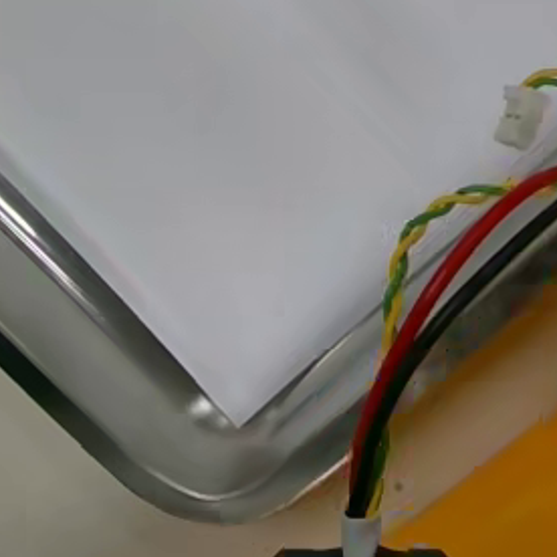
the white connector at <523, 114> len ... 15mm
